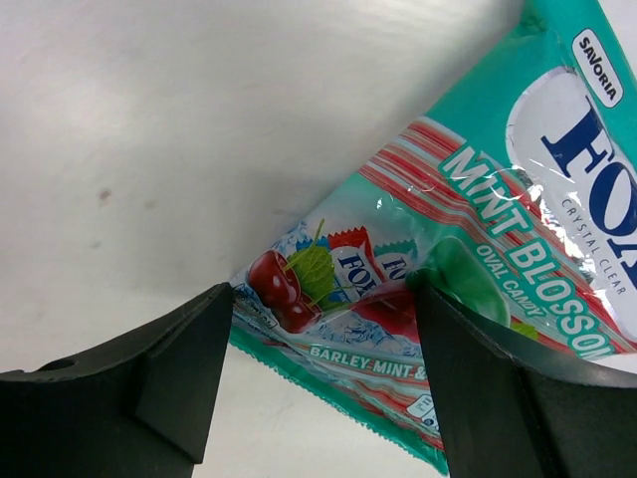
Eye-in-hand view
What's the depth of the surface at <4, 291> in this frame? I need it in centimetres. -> ~14.9 centimetres.
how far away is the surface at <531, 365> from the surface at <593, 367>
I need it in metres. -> ~0.010 metres.
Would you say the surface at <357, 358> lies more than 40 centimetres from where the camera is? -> No.
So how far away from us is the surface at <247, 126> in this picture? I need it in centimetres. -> ~12.7 centimetres.
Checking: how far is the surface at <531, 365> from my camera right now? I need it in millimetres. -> ~70 millimetres.
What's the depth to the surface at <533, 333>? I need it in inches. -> ~5.3 inches.
